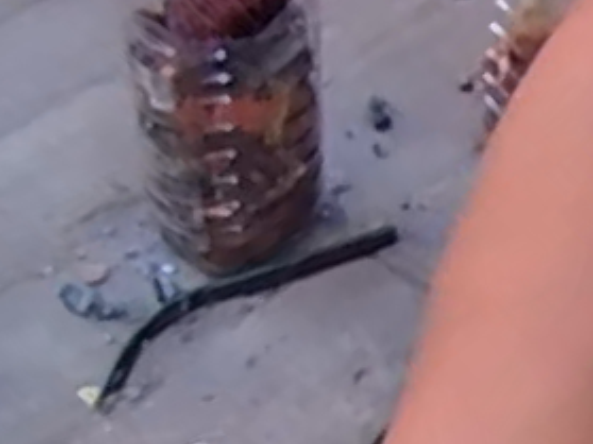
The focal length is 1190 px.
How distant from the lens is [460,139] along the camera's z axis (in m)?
0.74

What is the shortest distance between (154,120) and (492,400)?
13.39 inches

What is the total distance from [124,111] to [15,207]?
0.349ft

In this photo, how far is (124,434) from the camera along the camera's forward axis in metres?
0.58

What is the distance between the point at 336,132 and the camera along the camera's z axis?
0.75 m

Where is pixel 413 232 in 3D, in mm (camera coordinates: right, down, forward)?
(67, 6, 683)

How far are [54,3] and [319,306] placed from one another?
38.8 cm

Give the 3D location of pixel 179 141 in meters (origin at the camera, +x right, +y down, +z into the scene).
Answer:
(-0.060, -0.041, 0.607)

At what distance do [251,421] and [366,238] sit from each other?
14.9 cm

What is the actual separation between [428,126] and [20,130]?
10.55 inches

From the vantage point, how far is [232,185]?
0.62 m

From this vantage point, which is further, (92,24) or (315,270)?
(92,24)

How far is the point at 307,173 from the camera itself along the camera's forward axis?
638mm

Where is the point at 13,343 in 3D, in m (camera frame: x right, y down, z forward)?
(-0.153, 0.065, 0.634)

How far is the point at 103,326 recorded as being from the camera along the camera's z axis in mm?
638

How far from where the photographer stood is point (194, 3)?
57.1 cm

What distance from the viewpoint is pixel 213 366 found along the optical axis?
24.21 inches

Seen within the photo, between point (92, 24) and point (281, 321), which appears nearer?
point (281, 321)

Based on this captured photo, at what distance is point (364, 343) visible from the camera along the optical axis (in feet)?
2.02

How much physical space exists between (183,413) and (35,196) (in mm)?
215

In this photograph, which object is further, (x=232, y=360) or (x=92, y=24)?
(x=92, y=24)
